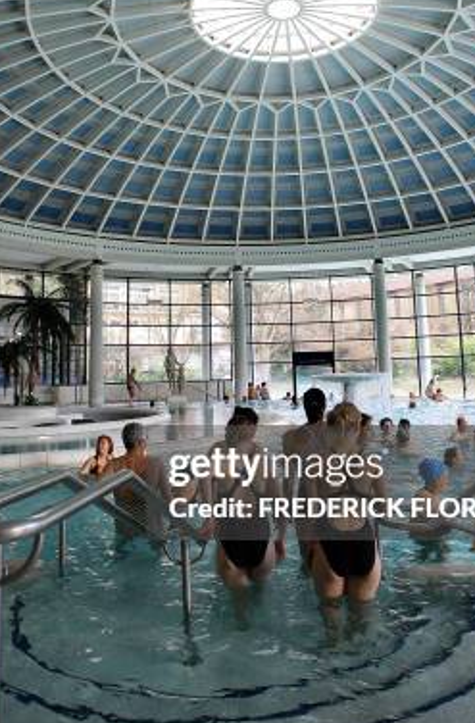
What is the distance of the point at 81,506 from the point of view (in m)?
2.77

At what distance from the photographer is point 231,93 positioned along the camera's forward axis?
75.4ft

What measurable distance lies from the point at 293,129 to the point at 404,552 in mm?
22445

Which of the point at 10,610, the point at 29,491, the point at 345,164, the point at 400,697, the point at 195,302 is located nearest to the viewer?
the point at 29,491

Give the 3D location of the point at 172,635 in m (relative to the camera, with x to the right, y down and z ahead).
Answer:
(-0.51, 2.10, 5.17)

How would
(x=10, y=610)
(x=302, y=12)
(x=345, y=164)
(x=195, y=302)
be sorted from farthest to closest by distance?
(x=195, y=302)
(x=345, y=164)
(x=302, y=12)
(x=10, y=610)

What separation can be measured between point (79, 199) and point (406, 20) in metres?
16.8

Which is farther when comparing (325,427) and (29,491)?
(325,427)

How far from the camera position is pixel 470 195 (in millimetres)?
28917

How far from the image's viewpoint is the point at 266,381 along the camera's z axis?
4156 cm

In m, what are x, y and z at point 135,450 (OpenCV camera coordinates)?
(-1.11, 0.94, 7.00)

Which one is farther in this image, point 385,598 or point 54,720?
point 385,598

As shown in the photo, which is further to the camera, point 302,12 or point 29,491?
point 302,12

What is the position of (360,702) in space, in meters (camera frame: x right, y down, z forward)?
(0.74, 2.01, 4.02)

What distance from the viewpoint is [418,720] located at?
3.71 meters

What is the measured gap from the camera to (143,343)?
128ft

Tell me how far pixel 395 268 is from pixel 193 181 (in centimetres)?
1421

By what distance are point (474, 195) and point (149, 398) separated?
64.3 feet

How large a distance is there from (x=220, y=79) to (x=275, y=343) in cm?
2185

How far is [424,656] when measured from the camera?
4580 millimetres

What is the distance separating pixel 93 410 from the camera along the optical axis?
26049 mm

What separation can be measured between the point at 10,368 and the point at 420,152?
19498mm

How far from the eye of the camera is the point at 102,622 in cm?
548
